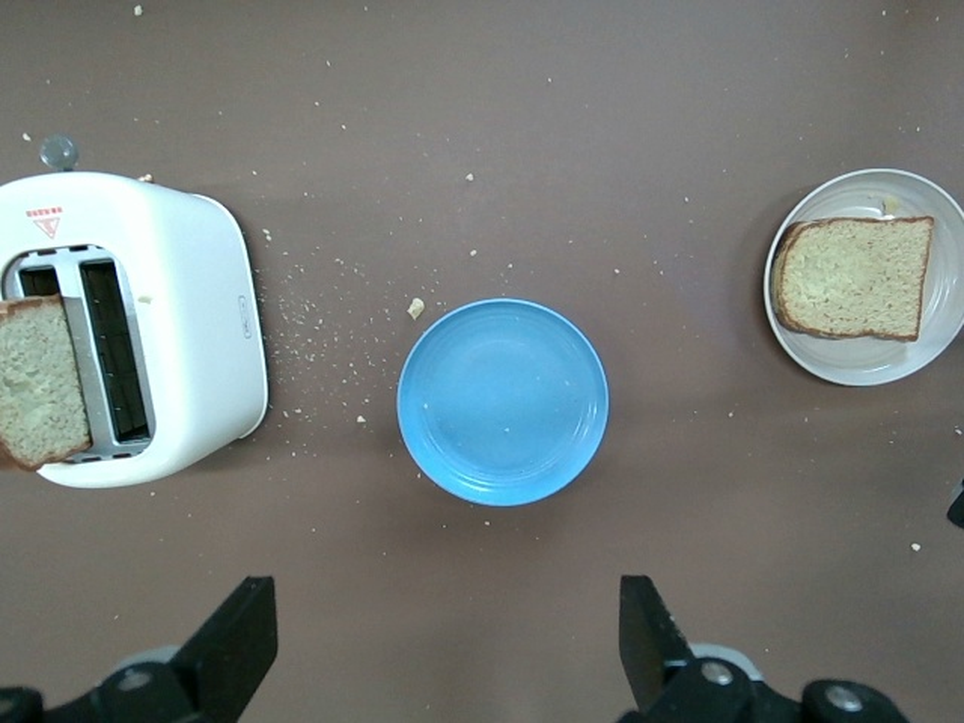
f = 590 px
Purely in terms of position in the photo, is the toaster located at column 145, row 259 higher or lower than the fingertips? Higher
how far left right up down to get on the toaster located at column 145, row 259 Left 22.2 centimeters, up 11.5 centimeters
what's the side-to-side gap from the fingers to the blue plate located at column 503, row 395 Right 2.6 centimeters
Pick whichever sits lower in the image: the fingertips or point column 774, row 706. Point column 774, row 706
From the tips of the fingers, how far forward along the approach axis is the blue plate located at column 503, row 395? 40.0 centimeters
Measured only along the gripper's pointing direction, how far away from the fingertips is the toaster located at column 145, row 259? 23.9 centimeters
